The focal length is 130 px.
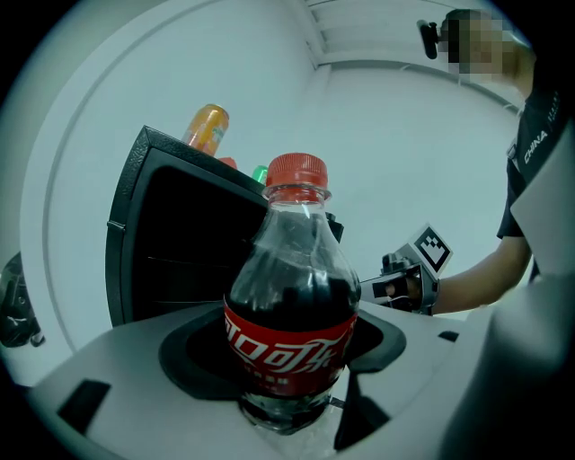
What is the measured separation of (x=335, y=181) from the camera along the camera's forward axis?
70.1cm

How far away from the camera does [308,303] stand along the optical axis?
2.05 inches

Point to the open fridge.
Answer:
(179,242)

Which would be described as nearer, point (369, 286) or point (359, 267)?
point (369, 286)

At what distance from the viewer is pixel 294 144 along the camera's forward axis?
0.796 m

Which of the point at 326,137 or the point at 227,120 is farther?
the point at 326,137

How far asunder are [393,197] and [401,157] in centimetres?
24.8

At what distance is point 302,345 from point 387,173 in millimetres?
807

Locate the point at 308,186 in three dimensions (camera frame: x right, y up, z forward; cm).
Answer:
(1.1, 2.4, 7.2)

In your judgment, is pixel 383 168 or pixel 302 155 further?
pixel 383 168

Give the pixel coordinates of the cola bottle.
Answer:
(292, 269)

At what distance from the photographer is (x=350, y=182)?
26.08 inches

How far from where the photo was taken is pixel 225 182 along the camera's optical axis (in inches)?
6.95

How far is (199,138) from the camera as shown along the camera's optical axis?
0.573ft

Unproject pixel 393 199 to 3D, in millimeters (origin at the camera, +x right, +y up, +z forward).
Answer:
(505, 146, 555)

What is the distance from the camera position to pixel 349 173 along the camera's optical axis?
67.1cm

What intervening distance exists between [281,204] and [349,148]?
851mm

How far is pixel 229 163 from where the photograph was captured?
0.284 metres

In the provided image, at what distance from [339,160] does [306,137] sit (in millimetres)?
308
